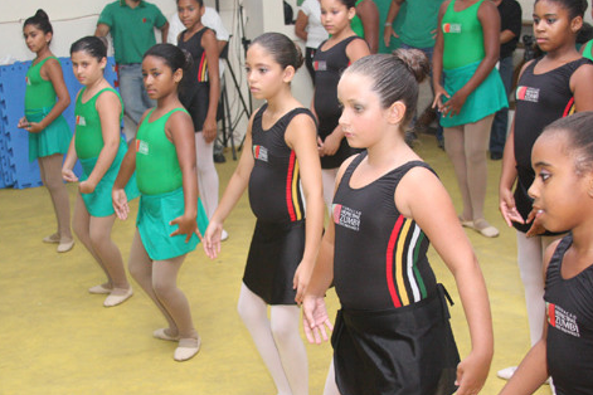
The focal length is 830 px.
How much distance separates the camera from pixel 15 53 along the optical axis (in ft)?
26.9

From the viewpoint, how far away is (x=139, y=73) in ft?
27.0

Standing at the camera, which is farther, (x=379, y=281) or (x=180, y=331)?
(x=180, y=331)

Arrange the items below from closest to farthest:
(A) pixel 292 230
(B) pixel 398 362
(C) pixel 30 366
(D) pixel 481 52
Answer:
(B) pixel 398 362 < (A) pixel 292 230 < (C) pixel 30 366 < (D) pixel 481 52

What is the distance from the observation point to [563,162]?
1.72m

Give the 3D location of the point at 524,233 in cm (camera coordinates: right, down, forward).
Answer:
(93, 15, 338)

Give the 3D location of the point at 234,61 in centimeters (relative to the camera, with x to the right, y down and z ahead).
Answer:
(-65, -145, 884)

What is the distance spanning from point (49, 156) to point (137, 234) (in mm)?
1986

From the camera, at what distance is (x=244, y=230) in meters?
5.98

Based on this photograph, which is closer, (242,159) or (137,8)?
(242,159)

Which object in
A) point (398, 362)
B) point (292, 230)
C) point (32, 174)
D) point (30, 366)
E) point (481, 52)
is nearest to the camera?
point (398, 362)

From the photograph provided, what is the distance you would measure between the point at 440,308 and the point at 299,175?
996mm

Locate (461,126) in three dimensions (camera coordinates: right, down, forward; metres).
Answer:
(1.10, -0.48, 5.55)

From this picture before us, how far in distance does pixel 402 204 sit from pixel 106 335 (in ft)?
8.73

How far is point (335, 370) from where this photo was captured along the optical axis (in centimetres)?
229

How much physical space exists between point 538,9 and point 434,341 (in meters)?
1.69

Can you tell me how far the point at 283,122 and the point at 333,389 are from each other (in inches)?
41.5

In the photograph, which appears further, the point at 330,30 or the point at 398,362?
the point at 330,30

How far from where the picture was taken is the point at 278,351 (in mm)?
3179

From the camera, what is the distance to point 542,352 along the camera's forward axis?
1.85 meters

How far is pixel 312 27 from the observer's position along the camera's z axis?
846 centimetres

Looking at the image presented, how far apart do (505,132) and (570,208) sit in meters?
6.30

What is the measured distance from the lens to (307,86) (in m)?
8.96
